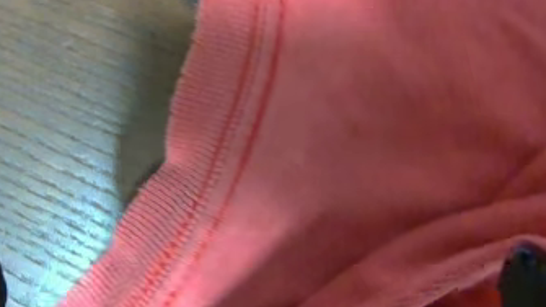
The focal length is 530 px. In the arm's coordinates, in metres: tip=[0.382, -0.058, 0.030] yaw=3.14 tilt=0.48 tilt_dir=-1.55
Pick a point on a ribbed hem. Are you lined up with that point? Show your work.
Ribbed hem: pixel (219, 123)
Spot straight below the gripper: (250, 225)
Gap right in the picture ≈ -0.008 m
Gap up in the picture ≈ 0.026 m
Picture right, in the arm's axes = (cos(yaw), sin(yaw)) = (cos(3.14), sin(3.14)) = (-1.000, 0.002)
Picture up, in the arm's axes = (-sin(yaw), cos(yaw)) = (-0.002, -1.000)
Move = gap right × picture right + gap up × picture up = -0.008 × (-1.000, 0.002) + 0.026 × (-0.002, -1.000) = (0.008, -0.026) m
Goal = tip + move = (0.382, -0.058) + (0.008, -0.026) = (0.390, -0.084) m
Length of the move = √(0.008² + (-0.026)²) = 0.027 m
Lined up (within 0.02 m)? 0.027 ≥ 0.02, so no
